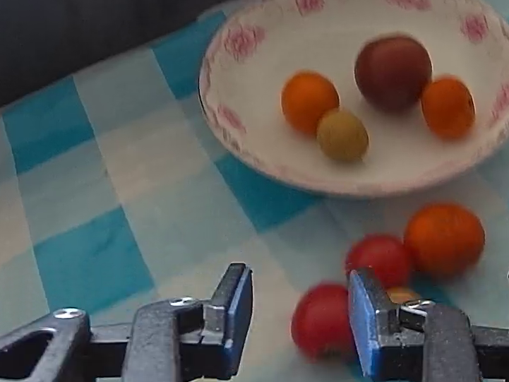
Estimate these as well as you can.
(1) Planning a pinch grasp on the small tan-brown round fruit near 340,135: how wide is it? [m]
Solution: 0.027m
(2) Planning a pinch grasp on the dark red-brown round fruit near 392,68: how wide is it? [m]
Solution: 0.037m
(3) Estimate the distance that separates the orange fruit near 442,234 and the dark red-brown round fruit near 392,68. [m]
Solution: roughly 0.091m
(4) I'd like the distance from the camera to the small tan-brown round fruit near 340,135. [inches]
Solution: Close to 9.7in.
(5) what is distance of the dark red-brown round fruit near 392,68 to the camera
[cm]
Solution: 25.7cm.
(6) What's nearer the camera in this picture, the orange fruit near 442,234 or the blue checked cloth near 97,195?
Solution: The orange fruit is closest.
